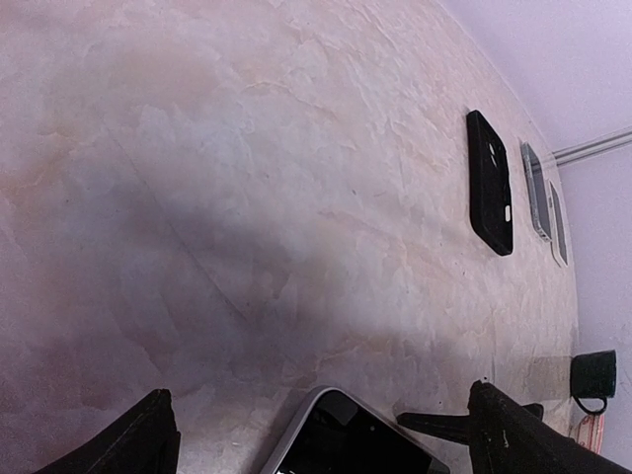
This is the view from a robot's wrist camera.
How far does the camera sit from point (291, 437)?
Point (291, 437) sits 13.2 centimeters from the camera.
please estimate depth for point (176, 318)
Point (176, 318) is at a depth of 12.0 centimeters.
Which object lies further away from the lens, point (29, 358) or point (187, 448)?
Measured from the camera, the farther of point (29, 358) and point (187, 448) is point (187, 448).
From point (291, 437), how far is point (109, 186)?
The distance of point (291, 437) from point (109, 186) is about 12.5 centimeters.
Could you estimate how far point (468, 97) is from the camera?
From the viewpoint of this photo, point (468, 97) is 36.3 centimeters away.
